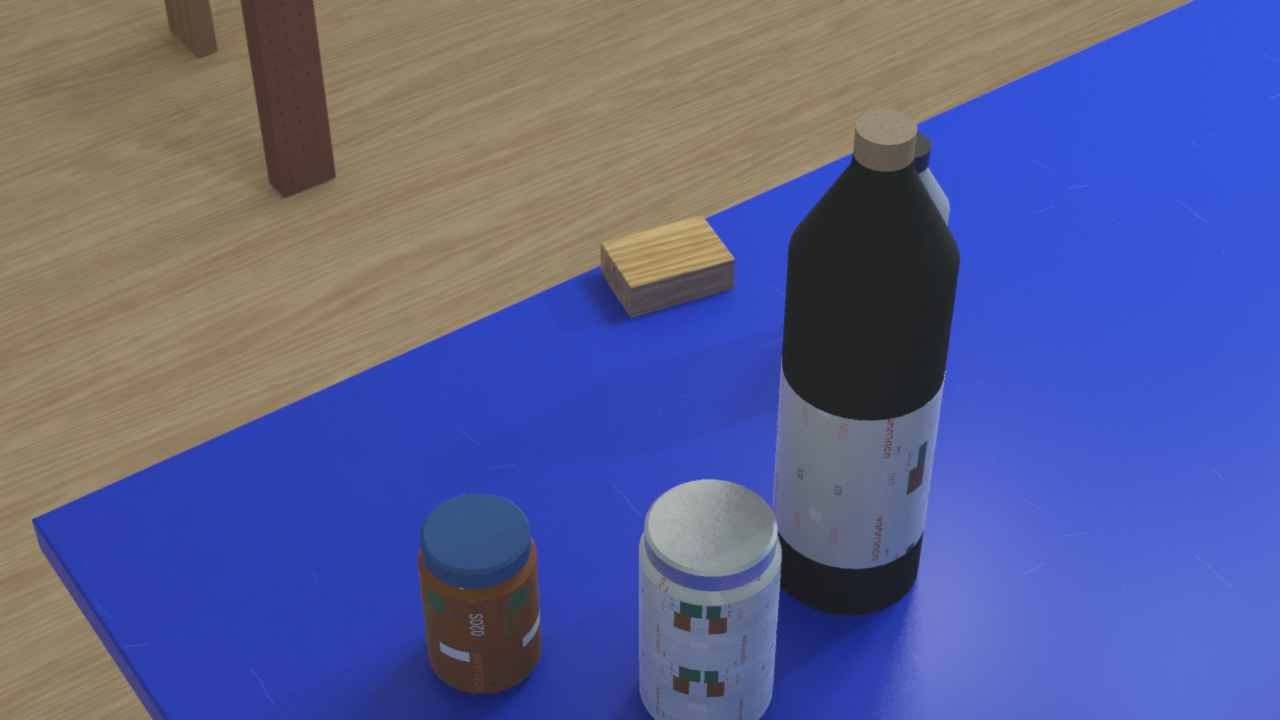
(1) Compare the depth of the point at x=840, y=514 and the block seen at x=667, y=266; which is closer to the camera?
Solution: The point at x=840, y=514
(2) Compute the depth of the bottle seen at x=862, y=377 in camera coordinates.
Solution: About 1022 mm
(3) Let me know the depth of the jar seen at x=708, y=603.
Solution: About 1000 mm
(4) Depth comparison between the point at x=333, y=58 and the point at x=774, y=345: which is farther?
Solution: The point at x=333, y=58
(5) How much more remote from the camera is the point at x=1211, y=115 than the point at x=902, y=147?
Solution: About 553 mm
